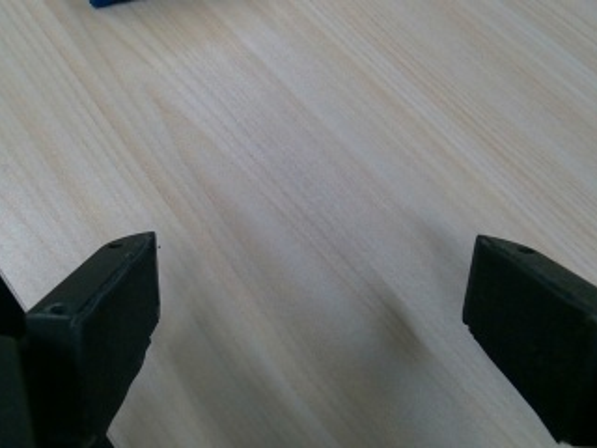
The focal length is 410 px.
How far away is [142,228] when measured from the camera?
12.0cm

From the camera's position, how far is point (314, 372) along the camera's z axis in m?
0.114

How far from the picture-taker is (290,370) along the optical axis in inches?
4.47

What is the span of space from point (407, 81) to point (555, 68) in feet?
0.198

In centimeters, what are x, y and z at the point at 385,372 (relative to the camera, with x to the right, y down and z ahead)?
(2.4, 4.2, 11.7)

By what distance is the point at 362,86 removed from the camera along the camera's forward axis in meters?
0.147

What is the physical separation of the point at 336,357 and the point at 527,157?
0.096 m

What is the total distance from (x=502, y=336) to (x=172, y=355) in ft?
0.267

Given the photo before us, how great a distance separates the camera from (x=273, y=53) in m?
0.147

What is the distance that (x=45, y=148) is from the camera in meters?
0.124

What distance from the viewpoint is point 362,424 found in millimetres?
112

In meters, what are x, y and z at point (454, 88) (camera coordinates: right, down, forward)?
(0.057, -0.049, 0.152)

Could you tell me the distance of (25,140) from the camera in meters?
0.123

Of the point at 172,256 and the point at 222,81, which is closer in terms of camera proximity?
the point at 172,256

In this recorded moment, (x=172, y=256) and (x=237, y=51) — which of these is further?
(x=237, y=51)

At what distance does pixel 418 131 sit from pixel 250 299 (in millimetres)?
82

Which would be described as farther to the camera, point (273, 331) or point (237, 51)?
point (237, 51)

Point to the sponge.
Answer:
[109,2]
